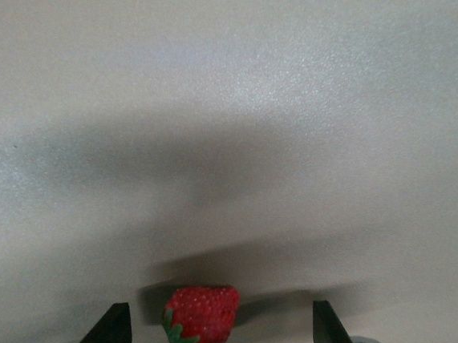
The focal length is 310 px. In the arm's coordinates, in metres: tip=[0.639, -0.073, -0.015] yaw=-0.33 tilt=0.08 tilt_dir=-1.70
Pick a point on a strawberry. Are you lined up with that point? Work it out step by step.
Strawberry: at (198, 316)
Spot straight below the gripper: (222, 306)
Gap right in the image ≈ -0.009 m
Gap up in the image ≈ 0.013 m, after correcting for the viewing angle (in raw pixels, the point is below the landing spot)
Image right, in the arm's axes = (cos(yaw), sin(yaw)) = (cos(-0.33), sin(-0.33)) = (0.946, -0.324)
Image up, in the arm's axes = (-sin(yaw), cos(yaw)) = (0.324, 0.946)
Move = gap right × image right + gap up × image up = -0.009 × (0.946, -0.324) + 0.013 × (0.324, 0.946) = (-0.004, 0.015) m
Target = tip + move = (0.639, -0.073) + (-0.004, 0.015) = (0.635, -0.058) m
Distance to move = √((-0.004)² + 0.015²) = 0.016 m
Lined up (within 0.02 m)? 0.016 < 0.02, so yes
